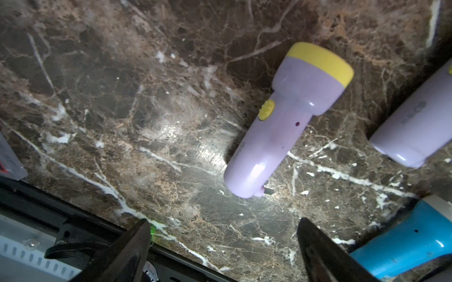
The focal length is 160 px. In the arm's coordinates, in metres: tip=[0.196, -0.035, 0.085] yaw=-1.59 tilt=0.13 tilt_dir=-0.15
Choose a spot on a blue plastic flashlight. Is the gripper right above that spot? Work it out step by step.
Blue plastic flashlight: pixel (403, 239)
Where the gripper would land: (220, 162)
Error right in the picture ≈ 0.194 m
Error up in the picture ≈ -0.073 m
Picture right, in the arm's axes = (cos(yaw), sin(yaw)) = (cos(-1.59), sin(-1.59)) = (-0.019, -1.000)
Picture up, in the arm's axes = (-sin(yaw), cos(yaw)) = (1.000, -0.019)
Move = error right · picture right + error up · picture up = 0.194 · (-0.019, -1.000) + (-0.073) · (1.000, -0.019) = (-0.077, -0.193) m
Goal = tip + move = (0.196, -0.035) + (-0.077, -0.193) = (0.119, -0.228) m
Length of the move = √((-0.077)² + (-0.193)²) = 0.208 m
Lined up (within 0.02 m)? 0.208 ≥ 0.02, so no
